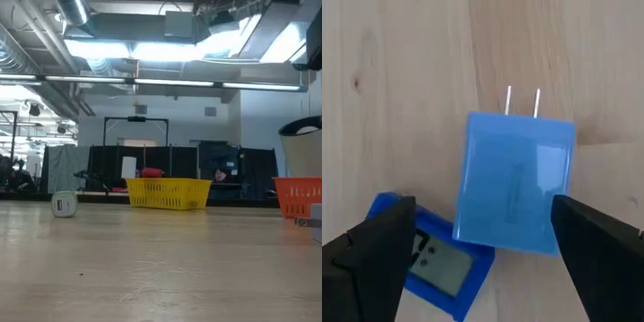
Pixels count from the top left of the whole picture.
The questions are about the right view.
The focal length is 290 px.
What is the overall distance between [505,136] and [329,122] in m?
0.10

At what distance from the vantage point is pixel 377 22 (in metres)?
0.15

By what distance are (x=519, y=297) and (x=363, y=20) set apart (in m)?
0.17

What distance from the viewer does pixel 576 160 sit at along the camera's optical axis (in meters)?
0.15

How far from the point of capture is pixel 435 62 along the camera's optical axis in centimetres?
15.1

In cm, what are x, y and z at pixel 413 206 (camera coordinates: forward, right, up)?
(9.8, -2.4, -1.6)

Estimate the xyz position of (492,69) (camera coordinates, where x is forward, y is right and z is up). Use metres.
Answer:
(0.150, 0.005, 0.047)

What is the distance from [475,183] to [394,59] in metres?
0.08

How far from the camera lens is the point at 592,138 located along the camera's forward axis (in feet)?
0.48

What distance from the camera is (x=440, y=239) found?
0.14m

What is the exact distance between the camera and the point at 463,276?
5.27 inches

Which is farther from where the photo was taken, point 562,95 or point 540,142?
point 562,95

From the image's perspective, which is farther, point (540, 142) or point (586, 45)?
point (586, 45)

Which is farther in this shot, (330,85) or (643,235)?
(330,85)

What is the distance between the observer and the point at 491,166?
0.12 meters

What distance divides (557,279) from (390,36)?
0.15 metres

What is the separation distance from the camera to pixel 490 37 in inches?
5.92
